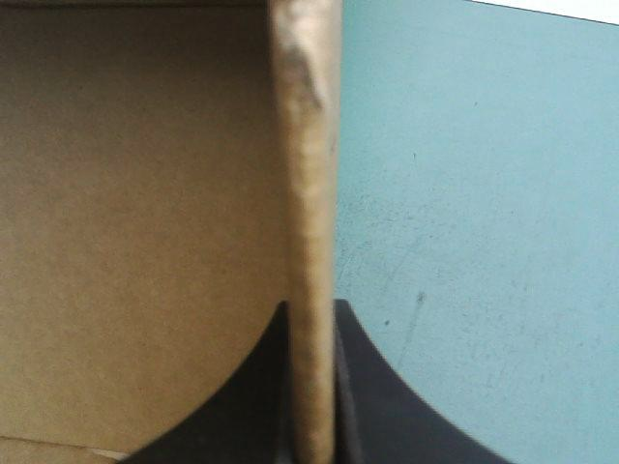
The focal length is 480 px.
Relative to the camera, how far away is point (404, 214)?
45.9cm

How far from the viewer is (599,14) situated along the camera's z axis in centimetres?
53.1

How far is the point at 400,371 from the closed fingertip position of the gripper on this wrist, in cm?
31.0

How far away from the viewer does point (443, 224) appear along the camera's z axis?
45.2 cm

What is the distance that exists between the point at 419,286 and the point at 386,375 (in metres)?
0.358

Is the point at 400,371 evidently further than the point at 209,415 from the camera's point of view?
Yes

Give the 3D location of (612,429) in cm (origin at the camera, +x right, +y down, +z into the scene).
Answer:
(23.7, 17.1, 37.3)

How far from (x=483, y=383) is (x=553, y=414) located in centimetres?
5.6

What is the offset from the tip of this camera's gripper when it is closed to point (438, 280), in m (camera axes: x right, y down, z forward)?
(0.116, 0.032, 0.309)

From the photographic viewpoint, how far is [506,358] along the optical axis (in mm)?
401

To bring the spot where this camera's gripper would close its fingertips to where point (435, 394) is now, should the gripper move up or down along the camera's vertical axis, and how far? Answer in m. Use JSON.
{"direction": "down", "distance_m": 0.120}

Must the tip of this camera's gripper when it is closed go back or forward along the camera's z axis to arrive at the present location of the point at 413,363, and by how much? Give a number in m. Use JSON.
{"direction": "forward", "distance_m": 0.283}

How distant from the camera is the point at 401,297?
0.429 m

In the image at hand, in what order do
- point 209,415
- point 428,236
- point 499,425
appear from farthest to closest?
point 428,236 → point 499,425 → point 209,415

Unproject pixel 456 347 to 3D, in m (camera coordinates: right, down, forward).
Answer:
(0.126, 0.117, 0.407)

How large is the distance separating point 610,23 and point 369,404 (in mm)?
601

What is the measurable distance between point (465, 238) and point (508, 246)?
38 mm

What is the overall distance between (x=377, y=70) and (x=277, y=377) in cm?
49.0

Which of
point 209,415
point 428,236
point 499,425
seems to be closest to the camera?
point 209,415

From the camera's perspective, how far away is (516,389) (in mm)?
391

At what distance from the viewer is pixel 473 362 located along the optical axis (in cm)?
40.1

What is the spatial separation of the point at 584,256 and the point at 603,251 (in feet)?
0.055

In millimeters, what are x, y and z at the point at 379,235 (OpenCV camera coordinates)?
(68, 24, 453)

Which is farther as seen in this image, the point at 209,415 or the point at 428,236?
the point at 428,236

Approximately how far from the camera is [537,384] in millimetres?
391

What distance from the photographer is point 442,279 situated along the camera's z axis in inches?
16.98
